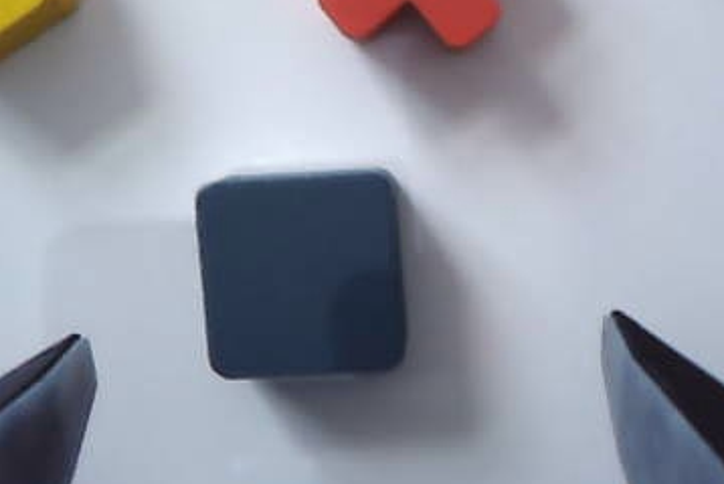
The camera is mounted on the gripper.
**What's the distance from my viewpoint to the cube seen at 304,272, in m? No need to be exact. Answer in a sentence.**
The z-distance from the camera to the cube seen at 304,272 is 0.15 m.

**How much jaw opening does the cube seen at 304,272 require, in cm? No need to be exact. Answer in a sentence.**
The cube seen at 304,272 is roughly 3 cm across.

